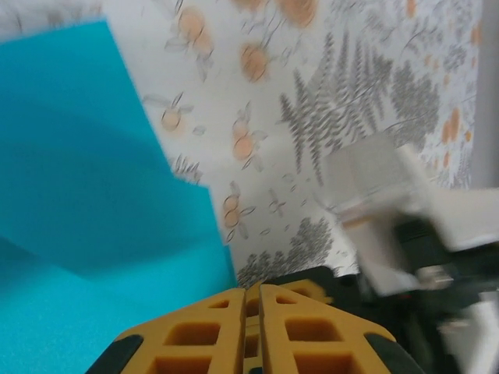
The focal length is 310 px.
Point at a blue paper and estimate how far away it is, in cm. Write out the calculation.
Location: (94, 202)
Edges: (43, 34), (139, 318)
Span in the image = √((139 − 43)² + (318 − 34)²) = 300 px
Real span ≈ 10.9 cm
Depth = focal length × real span / span in the image = 310 × 10.9 / 300 = 11.3 cm
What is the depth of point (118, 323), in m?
0.12
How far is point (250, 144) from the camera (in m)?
0.16
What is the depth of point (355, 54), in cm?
22.5
